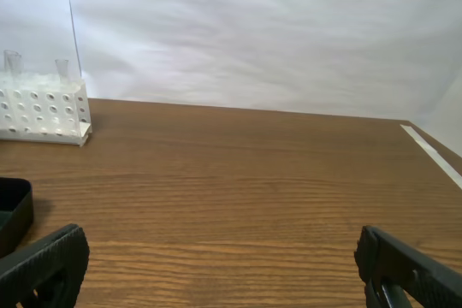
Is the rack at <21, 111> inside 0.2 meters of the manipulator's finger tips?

Nope.

